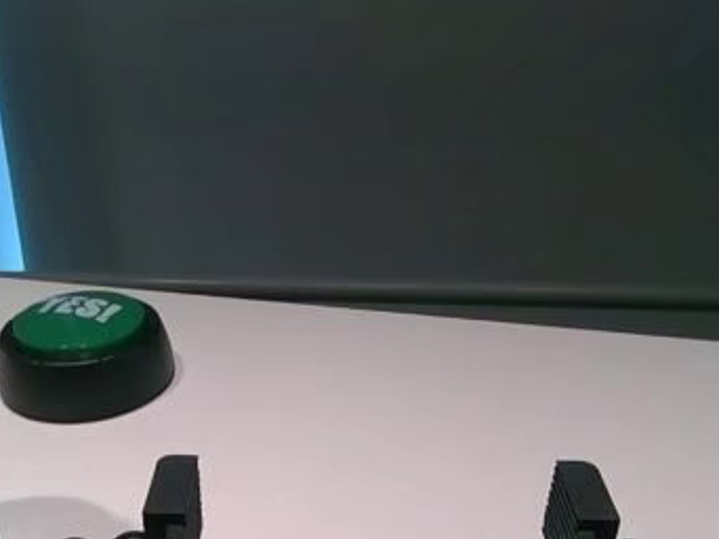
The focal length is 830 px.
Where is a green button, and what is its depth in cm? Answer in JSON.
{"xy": [89, 323], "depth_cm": 38.6}
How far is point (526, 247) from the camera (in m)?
0.749
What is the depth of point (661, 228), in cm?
72.4
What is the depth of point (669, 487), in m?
0.333
